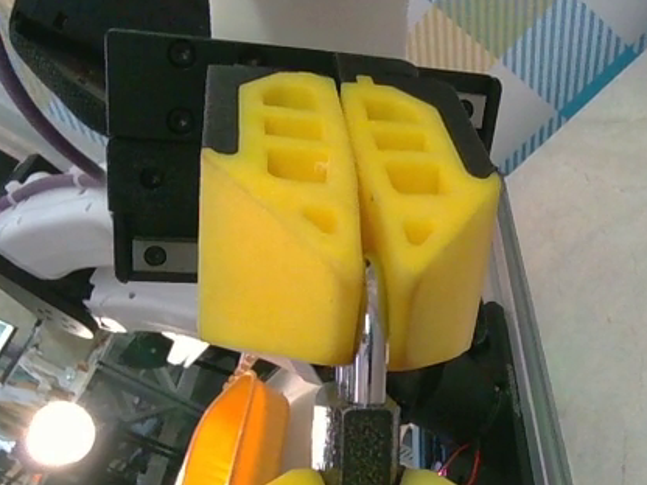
For this image, determine the depth of the small black padlock located at (364, 448). Report lengths in metres. Answer in a sentence.

The small black padlock located at (364, 448) has a depth from the camera of 0.079 m.

From point (512, 451), how far is the small black padlock located at (364, 448), in metres? Answer in a sentence.

Between point (512, 451) and the small black padlock located at (364, 448), the distance is 0.357 m.

depth from camera for point (187, 163)
Report lengths in metres. Answer in a sentence.

In this image, the depth of point (187, 163) is roughly 0.153 m.

Depth estimate for point (260, 230), please. Report lengths in metres. Tell me briefly.

Point (260, 230) has a depth from the camera of 0.092 m.

Kindly provide the distance between point (350, 437) and point (187, 163). Report lengths in metres. Tell me briefly.

distance from point (350, 437) to point (187, 163) is roughly 0.094 m

I need to know: is point (512, 451) nearer the camera than point (350, 437) is? (yes/no)

no

Next, the distance between point (260, 230) and point (523, 33). Report lengths in metres. Tell me briefly.

Between point (260, 230) and point (523, 33), the distance is 0.570 m.

What's the depth to point (517, 294), in metres? Answer in a sentence.

The distance between the camera and point (517, 294) comes out to 0.497 m.

